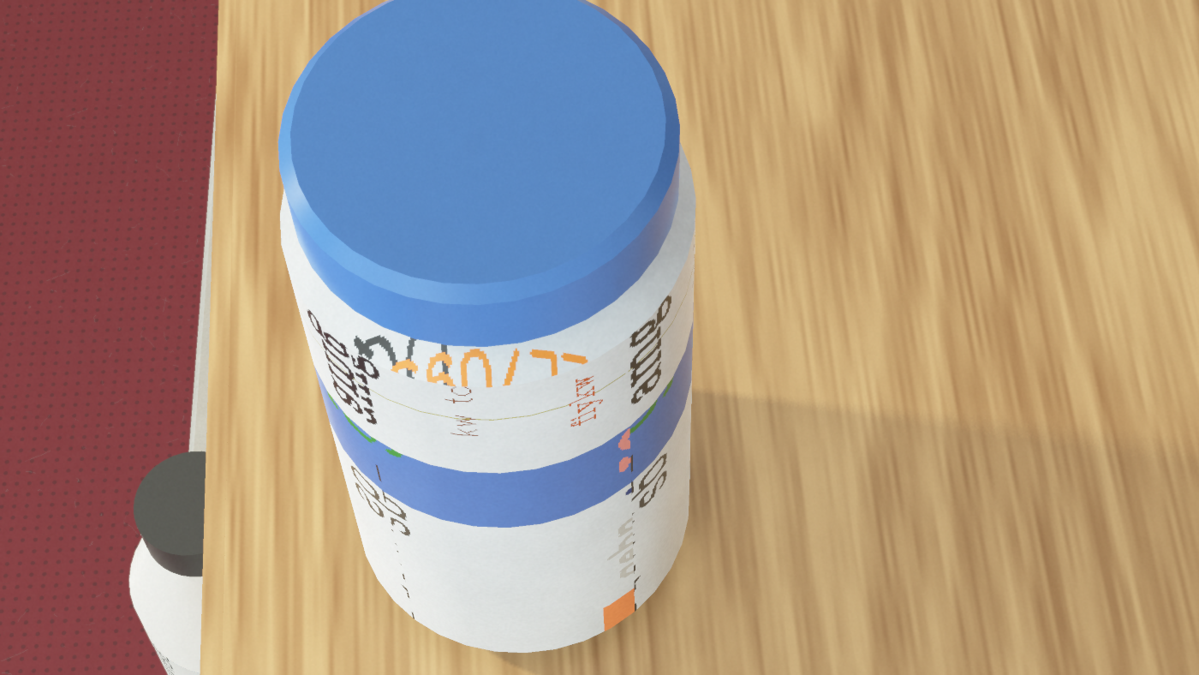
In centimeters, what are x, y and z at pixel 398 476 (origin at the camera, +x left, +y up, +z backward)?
(3.1, -2.2, -33.7)

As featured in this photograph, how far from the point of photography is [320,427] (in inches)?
16.45

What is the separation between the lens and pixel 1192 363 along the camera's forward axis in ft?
1.379

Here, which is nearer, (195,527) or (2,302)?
(195,527)

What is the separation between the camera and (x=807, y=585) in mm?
398

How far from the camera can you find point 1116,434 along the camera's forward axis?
1.354 feet

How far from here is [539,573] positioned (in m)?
0.359

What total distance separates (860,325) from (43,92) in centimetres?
162.1

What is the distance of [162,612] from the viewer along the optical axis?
0.579 m

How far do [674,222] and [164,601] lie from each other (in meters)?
0.302

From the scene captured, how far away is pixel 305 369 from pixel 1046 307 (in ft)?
0.479

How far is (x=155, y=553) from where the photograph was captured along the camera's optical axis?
558mm

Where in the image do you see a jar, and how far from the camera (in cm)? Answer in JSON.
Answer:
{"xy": [498, 307], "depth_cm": 29.2}

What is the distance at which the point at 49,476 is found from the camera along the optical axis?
1737 millimetres

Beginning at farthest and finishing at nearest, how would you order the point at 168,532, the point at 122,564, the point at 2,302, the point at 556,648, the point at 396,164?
the point at 2,302, the point at 122,564, the point at 168,532, the point at 556,648, the point at 396,164

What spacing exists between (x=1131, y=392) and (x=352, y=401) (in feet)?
0.547

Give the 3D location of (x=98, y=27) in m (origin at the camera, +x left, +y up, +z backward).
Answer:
(0.455, 0.281, -1.973)

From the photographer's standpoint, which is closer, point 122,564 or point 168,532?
point 168,532
